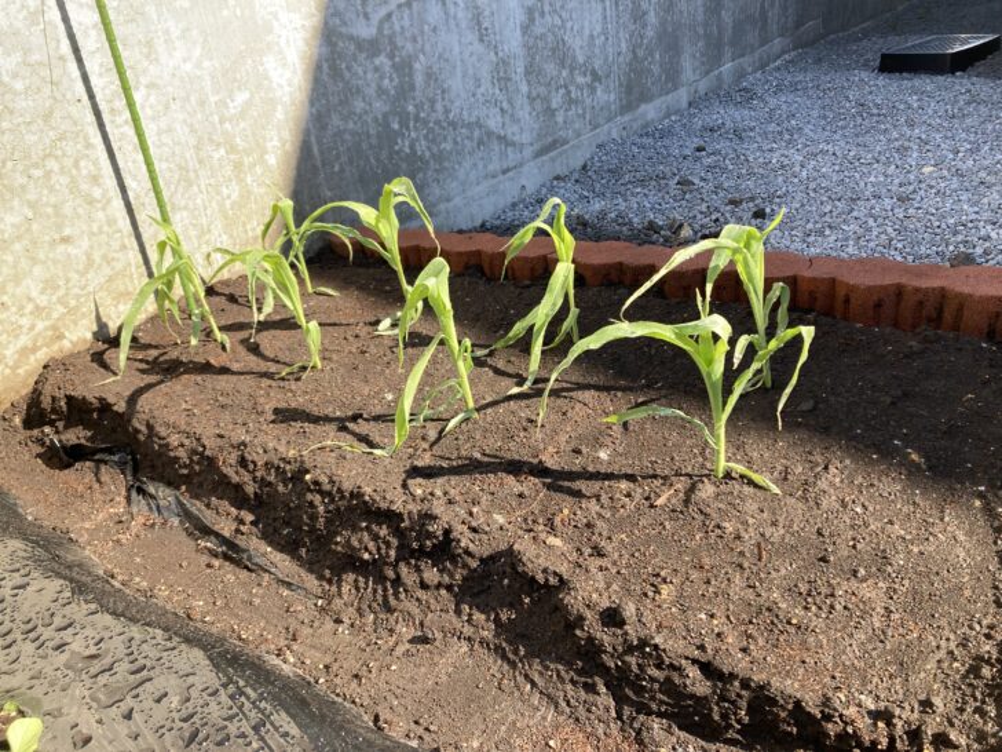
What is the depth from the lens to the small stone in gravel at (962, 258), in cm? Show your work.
Opposite edges: (948, 261), (976, 258)
True span across the line of sight ≈ 8.0 cm
Span in pixels = √((976 − 948)² + (261 − 258)²) = 28 px
Focal length ≈ 880 px
Distance from the camera = focal length × true span ÷ span in pixels = 880 × 8.0 ÷ 28 = 251.4 cm
